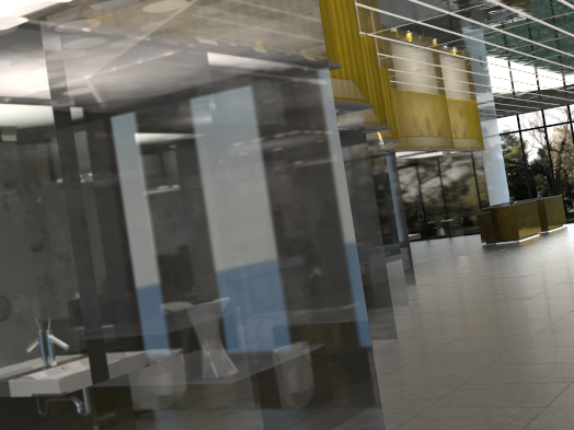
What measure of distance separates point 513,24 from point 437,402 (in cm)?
1399

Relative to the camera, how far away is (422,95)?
33.4m

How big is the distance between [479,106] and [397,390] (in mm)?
32774

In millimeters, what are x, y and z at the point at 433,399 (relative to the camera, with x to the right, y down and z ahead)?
(1562, 2056, 10861)

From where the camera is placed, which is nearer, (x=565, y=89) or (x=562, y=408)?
(x=562, y=408)

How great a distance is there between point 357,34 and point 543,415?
8206 millimetres

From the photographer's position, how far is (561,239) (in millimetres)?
37969

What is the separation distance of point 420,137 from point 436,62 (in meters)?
5.91

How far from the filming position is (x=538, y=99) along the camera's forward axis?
144 feet

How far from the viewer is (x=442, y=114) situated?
34938 mm

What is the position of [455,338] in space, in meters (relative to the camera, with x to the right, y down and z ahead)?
(2.54, 1.93, 15.34)

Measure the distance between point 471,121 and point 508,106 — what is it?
706 cm

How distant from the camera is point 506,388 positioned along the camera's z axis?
11036 mm

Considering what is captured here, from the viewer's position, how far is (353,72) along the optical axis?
15624 mm

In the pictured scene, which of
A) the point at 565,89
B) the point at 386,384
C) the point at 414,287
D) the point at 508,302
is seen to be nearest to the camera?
the point at 386,384

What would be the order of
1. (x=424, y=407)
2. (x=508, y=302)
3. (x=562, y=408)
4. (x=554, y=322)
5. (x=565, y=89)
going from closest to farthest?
(x=562, y=408) < (x=424, y=407) < (x=554, y=322) < (x=508, y=302) < (x=565, y=89)

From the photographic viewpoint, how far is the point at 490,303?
19.5 meters

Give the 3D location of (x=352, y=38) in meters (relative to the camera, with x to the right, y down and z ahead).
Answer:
(1.02, -2.90, 15.78)

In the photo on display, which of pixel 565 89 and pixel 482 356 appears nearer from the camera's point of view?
pixel 482 356

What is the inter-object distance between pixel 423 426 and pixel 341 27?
25.4 feet

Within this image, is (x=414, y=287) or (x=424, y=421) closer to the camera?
(x=424, y=421)

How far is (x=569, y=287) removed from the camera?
20.7 metres

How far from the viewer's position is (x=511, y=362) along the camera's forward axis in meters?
12.6
